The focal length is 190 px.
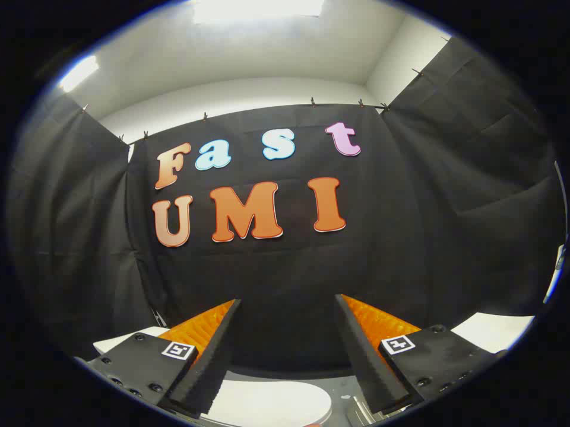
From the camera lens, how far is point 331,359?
2.649 feet

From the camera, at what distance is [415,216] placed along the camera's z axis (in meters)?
0.994

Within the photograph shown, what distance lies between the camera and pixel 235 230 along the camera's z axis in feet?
3.494

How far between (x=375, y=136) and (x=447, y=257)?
1.097 m

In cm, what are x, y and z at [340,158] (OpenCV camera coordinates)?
(35.8, -41.6, 118.4)

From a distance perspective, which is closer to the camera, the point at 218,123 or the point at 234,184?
the point at 234,184

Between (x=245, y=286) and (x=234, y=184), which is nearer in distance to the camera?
(x=245, y=286)

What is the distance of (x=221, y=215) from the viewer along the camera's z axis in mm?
1088

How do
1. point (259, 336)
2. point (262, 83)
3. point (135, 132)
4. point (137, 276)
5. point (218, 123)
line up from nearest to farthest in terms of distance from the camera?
point (259, 336) < point (137, 276) < point (218, 123) < point (135, 132) < point (262, 83)

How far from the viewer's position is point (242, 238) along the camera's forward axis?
1.045 m

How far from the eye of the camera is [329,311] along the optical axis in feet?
2.943

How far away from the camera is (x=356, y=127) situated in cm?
129.2

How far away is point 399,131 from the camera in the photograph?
3.939 feet

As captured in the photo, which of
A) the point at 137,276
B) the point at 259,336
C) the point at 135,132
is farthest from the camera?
the point at 135,132

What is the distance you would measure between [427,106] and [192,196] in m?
1.831

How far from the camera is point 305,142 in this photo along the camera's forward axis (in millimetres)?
1249

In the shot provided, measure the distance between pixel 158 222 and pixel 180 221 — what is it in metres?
0.202

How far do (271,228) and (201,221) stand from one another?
1.432 ft

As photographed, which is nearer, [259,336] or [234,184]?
[259,336]

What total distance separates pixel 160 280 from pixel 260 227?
84.7 cm

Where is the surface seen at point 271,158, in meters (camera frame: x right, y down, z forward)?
(-0.090, -0.413, 1.212)

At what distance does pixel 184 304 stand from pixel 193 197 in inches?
31.33

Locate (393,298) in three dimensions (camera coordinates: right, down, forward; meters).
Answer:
(0.606, 0.535, 0.866)
